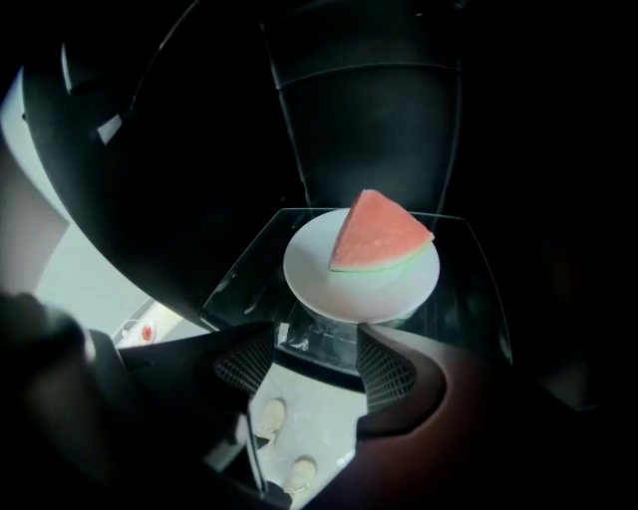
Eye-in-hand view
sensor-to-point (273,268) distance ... 0.228 m
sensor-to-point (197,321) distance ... 0.137 m
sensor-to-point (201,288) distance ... 0.143 m
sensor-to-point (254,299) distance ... 0.201 m
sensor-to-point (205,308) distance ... 0.150 m
